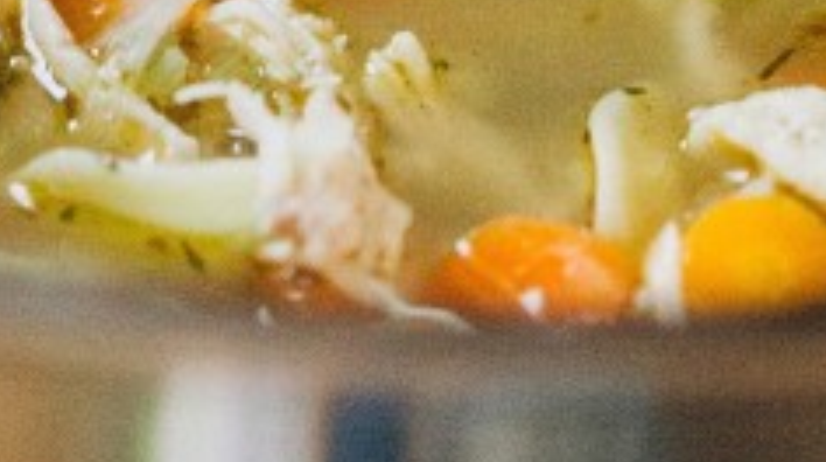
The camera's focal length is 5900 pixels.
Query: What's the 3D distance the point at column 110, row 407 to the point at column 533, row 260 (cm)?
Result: 12.4 centimeters.
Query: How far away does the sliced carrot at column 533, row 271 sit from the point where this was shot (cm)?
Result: 56.5 centimeters.
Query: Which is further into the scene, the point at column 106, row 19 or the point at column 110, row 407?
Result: The point at column 106, row 19.
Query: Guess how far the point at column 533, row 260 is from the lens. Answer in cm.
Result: 56.6 centimeters.
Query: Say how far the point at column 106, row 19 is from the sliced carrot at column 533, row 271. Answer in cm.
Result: 6.5 centimeters.
